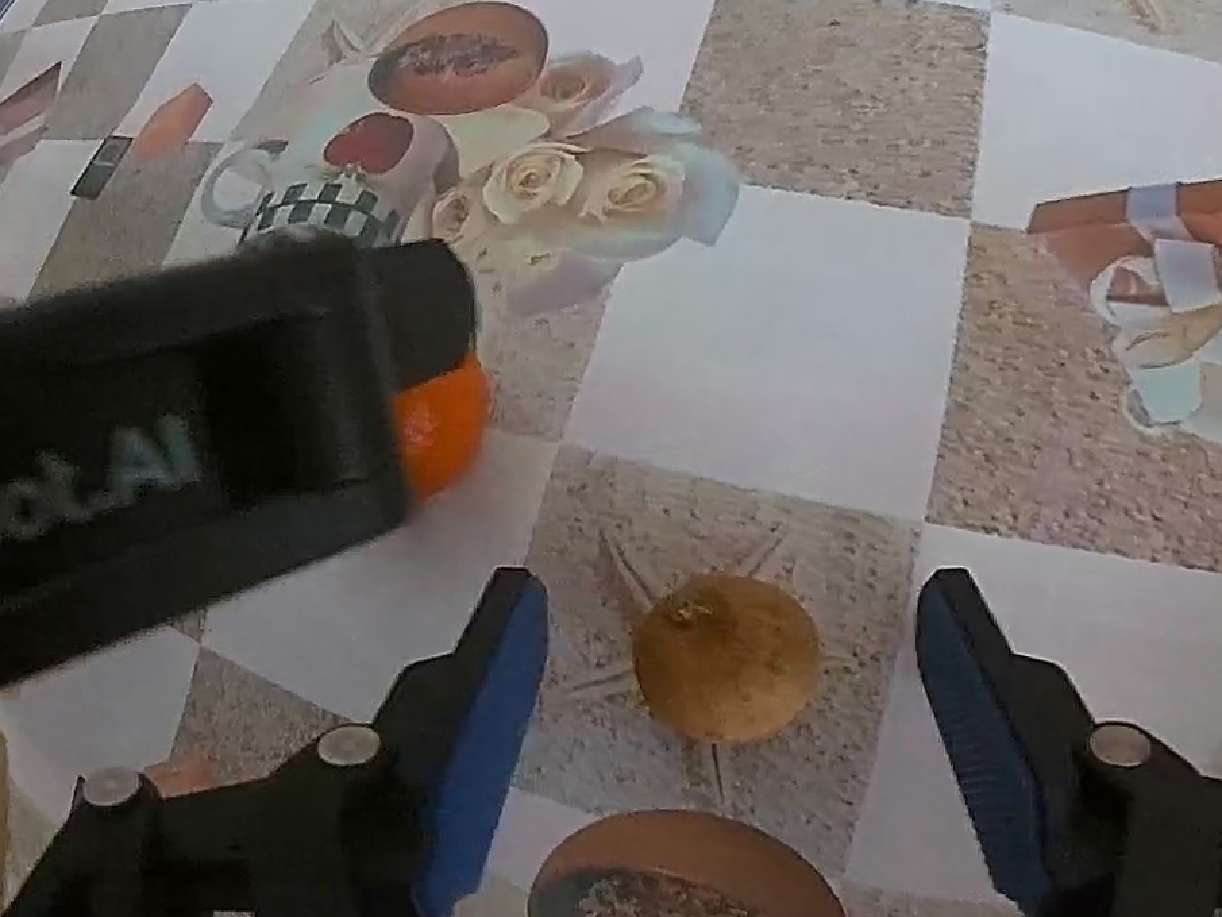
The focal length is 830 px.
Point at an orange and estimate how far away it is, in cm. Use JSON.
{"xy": [439, 417], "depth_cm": 13.1}
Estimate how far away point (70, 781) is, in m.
0.128
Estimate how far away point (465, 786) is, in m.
0.076
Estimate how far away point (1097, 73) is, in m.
0.167
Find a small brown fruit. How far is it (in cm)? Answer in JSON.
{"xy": [724, 657], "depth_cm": 10.9}
